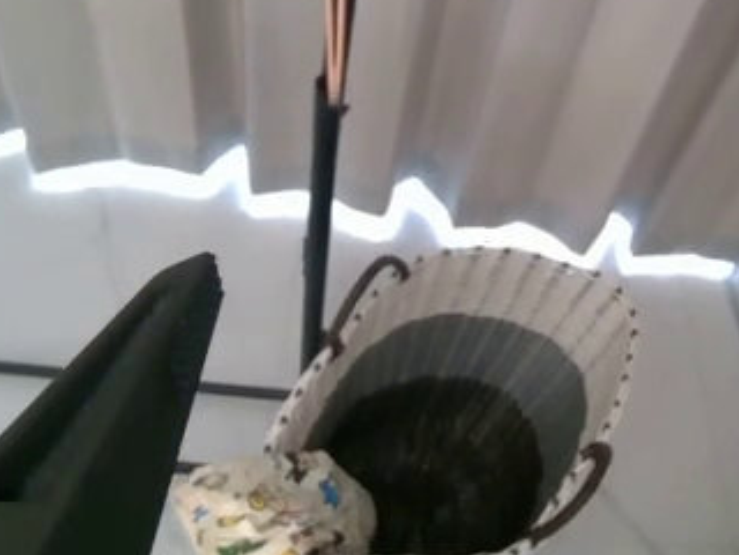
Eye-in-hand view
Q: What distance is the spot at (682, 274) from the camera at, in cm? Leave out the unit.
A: 153.5
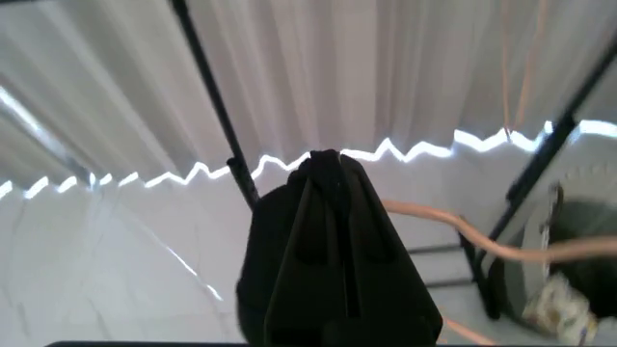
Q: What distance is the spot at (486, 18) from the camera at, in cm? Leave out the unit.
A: 100.8
